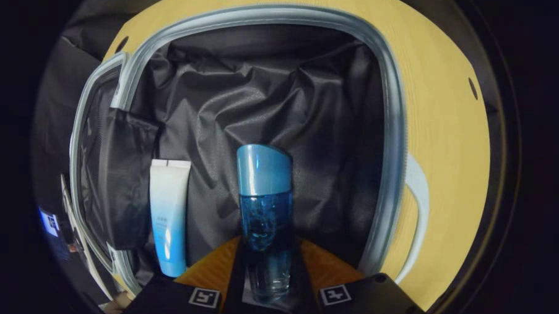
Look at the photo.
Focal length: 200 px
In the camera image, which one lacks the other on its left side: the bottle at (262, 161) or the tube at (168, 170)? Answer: the tube
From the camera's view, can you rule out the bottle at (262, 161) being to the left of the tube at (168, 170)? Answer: yes
